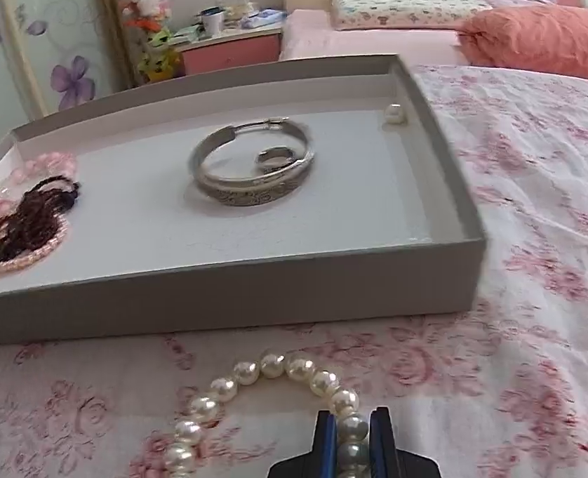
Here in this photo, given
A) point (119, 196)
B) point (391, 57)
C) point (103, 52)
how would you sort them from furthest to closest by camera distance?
point (103, 52), point (391, 57), point (119, 196)

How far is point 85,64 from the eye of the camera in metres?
1.732

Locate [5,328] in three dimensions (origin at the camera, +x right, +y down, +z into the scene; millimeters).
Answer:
(-131, 33, 160)

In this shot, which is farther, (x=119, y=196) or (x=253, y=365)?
(x=119, y=196)

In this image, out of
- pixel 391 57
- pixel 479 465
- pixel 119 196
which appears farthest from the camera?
pixel 391 57

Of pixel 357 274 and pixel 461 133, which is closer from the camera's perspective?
pixel 357 274

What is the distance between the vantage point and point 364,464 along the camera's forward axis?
4.23 inches

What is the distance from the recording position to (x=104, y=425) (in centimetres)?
13.3

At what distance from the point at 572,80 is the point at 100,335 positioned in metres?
0.428

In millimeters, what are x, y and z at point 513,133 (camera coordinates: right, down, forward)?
(137, -73, 247)

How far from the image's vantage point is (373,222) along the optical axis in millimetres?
192

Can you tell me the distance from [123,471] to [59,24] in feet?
6.454

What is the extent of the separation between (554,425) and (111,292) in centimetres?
15.4

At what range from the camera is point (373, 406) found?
0.126m

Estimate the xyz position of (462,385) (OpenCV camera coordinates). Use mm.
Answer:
(54, 46, 126)

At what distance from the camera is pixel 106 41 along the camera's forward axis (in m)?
1.911

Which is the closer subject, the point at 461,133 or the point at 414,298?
the point at 414,298

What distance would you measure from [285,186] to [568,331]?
5.69 inches

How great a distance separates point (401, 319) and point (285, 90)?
206 millimetres

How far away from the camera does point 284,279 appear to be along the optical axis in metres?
0.136

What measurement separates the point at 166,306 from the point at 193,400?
0.034 m

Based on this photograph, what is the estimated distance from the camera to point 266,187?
0.211 meters

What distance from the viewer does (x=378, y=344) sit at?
0.143 m
